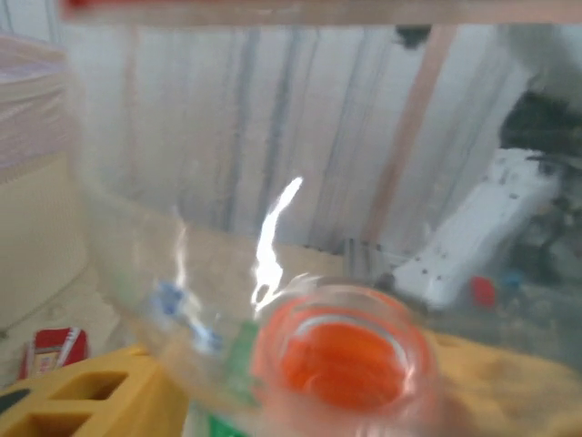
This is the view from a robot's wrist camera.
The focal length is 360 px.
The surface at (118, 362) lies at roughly 0.075 meters from the camera.
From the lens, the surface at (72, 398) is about 0.064 meters away.
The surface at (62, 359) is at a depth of 0.363 meters.
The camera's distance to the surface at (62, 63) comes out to 0.371 meters.
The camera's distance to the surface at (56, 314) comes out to 0.472 meters.
